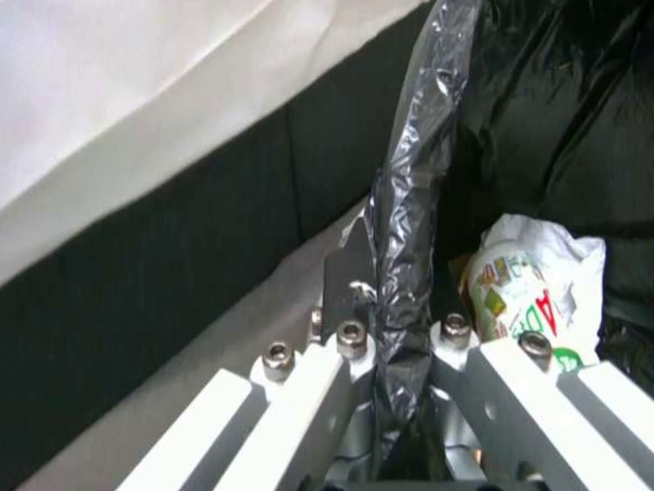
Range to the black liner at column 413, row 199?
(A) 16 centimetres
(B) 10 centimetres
B
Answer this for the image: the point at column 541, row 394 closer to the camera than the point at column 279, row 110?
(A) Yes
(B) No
A
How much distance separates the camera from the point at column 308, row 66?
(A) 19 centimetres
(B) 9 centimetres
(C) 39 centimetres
A
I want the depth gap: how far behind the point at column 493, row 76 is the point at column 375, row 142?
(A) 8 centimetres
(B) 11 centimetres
B
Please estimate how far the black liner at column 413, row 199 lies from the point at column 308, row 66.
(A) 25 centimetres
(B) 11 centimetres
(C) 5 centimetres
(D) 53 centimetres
B
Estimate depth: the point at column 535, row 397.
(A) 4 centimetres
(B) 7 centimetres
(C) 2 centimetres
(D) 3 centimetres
B
